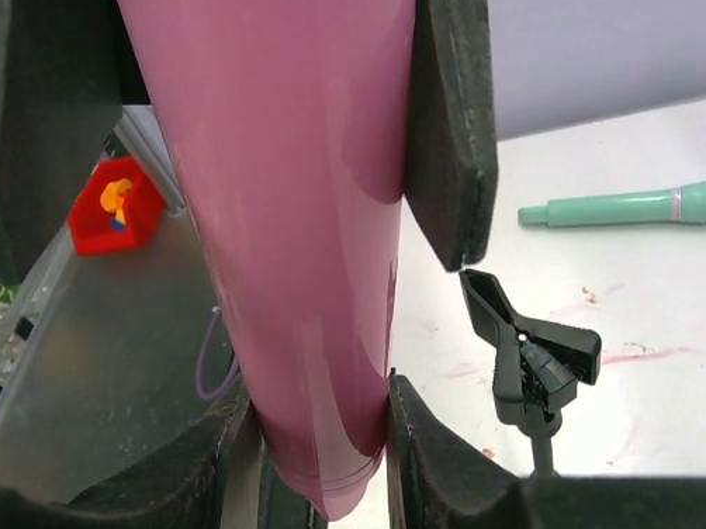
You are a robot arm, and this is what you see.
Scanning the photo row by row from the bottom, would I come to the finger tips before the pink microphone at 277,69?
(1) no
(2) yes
2
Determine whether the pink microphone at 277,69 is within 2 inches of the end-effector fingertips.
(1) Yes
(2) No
2
